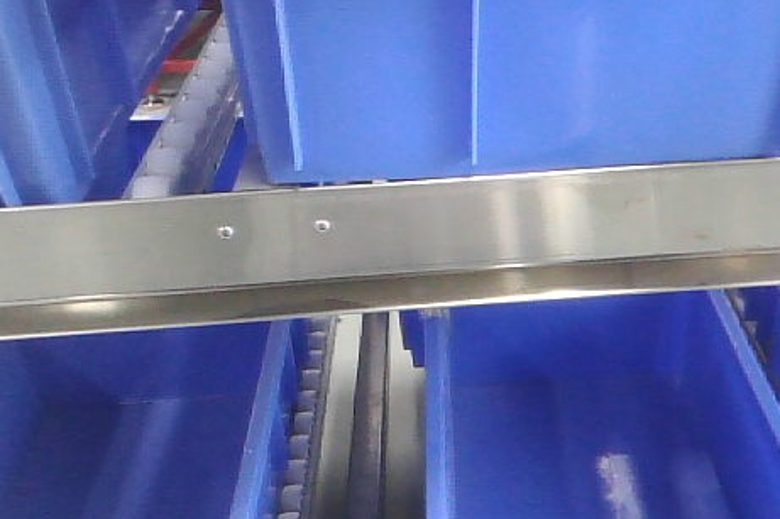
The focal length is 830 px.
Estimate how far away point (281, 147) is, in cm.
47.2
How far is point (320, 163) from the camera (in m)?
0.481
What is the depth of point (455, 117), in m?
0.476
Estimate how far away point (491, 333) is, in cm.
105.5
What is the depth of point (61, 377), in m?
1.038
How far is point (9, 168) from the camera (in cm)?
47.1
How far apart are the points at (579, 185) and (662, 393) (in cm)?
65.4
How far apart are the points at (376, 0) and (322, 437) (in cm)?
76.0
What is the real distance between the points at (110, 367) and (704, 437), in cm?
73.4
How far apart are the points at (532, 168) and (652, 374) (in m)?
0.671
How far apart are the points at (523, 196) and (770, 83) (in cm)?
15.8
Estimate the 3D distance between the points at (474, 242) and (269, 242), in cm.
12.4
